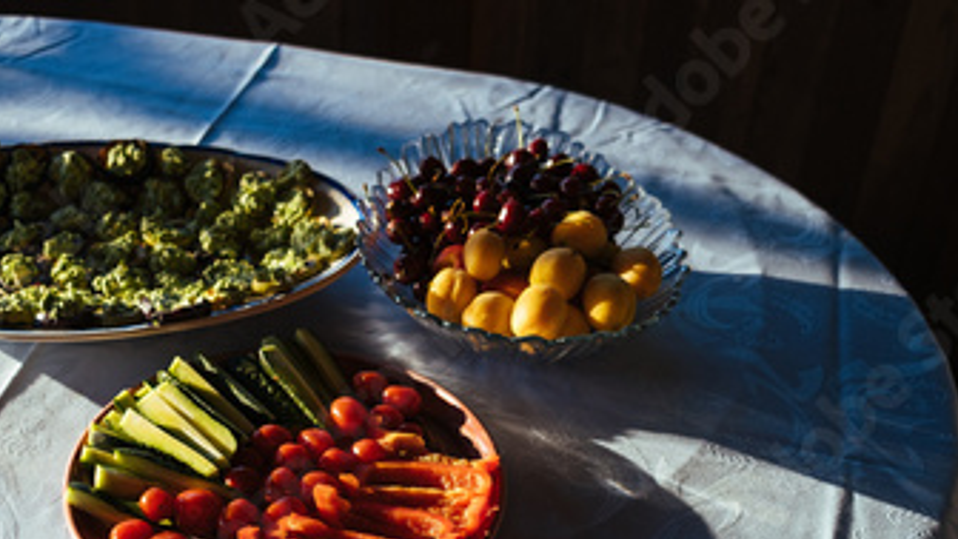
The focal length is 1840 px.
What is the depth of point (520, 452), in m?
1.115
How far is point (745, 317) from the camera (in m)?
1.223
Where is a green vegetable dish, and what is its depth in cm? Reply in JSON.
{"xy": [78, 235], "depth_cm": 126.6}
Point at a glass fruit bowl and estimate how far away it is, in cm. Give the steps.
Position in the image: (457, 206)
Edges: (363, 203), (685, 258)
Size in the image = √((685 − 363)² + (258 − 203)²) = 327 px
Real size ≈ 21.8 cm
Depth = focal length × real size / size in the image = 1840 × 21.8 / 327 = 122.7 cm
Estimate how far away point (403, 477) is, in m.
1.055
